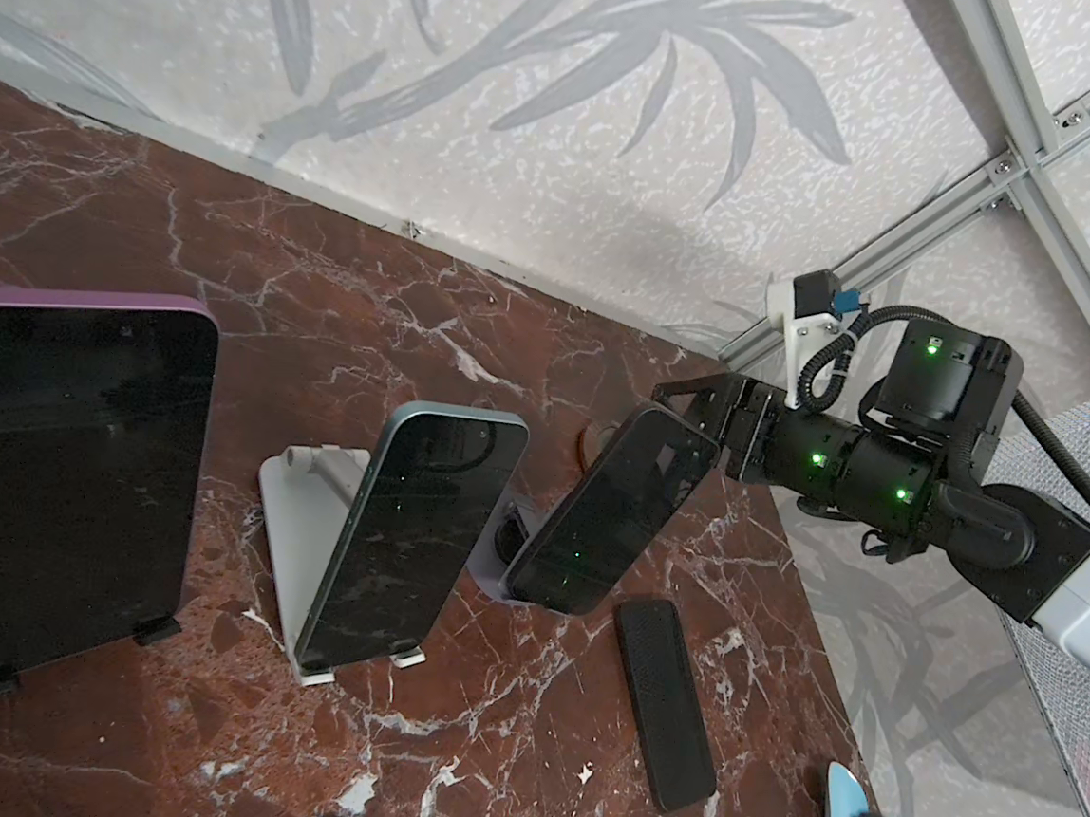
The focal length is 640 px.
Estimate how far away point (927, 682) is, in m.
0.71
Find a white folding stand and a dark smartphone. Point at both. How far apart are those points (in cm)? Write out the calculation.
White folding stand: pixel (310, 480), depth ≈ 35.9 cm
Dark smartphone: pixel (657, 456), depth ≈ 37.8 cm
Difference across the image ≈ 19.7 cm
Depth difference = 37.8 - 35.9 = 1.9 cm
Distance = √(difference across the image² + depth difference²) = √(19.7² + 1.9²) = 19.8 cm
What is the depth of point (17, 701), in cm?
25.1
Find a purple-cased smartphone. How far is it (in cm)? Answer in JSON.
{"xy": [63, 381], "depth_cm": 18.8}
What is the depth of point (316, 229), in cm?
44.6
